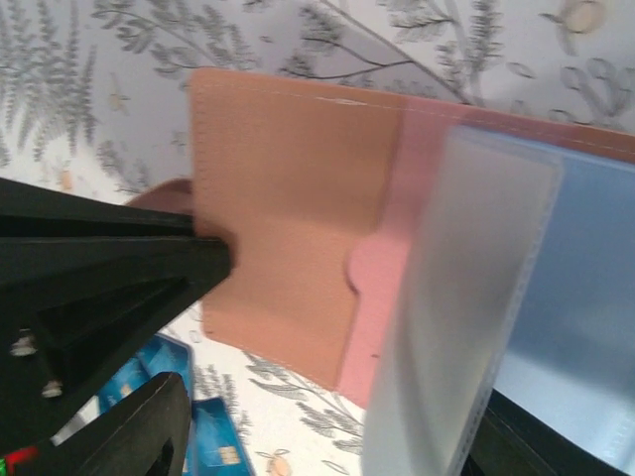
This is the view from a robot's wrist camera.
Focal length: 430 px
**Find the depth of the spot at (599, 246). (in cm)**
It's about 9.9 cm away.

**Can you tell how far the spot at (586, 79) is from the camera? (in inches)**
It's about 4.0 in away.

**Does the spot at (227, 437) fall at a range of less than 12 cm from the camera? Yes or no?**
No

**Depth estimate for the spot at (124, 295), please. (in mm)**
Maybe 136 mm.

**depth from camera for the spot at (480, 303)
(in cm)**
Maybe 9.2 cm.

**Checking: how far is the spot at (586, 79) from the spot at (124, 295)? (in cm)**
They're about 14.2 cm apart.

